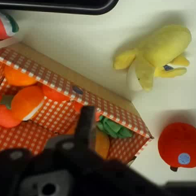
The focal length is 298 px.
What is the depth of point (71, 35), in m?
0.47
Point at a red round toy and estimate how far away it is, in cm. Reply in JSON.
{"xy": [181, 145], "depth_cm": 50.2}
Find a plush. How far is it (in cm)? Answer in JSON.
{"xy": [102, 144], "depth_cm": 50.4}
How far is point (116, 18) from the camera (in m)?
0.46
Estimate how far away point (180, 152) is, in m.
0.50
